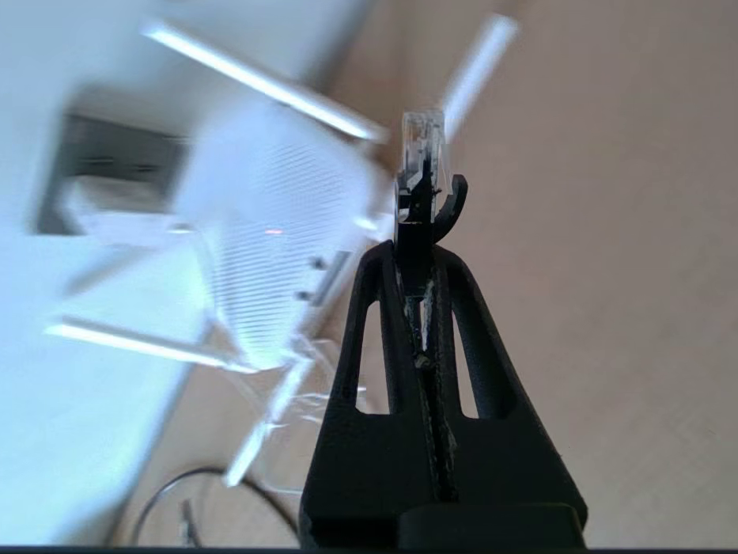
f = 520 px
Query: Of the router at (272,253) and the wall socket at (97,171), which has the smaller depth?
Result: The wall socket is closer to the camera.
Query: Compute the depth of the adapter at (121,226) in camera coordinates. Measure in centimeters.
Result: Close to 34 centimeters.
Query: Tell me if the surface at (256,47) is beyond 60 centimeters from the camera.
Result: no
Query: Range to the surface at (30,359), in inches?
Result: Close to 16 inches.
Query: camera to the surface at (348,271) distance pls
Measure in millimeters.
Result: Roughly 432 millimeters from the viewpoint.
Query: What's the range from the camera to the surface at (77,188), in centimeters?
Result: I'd estimate 33 centimeters.
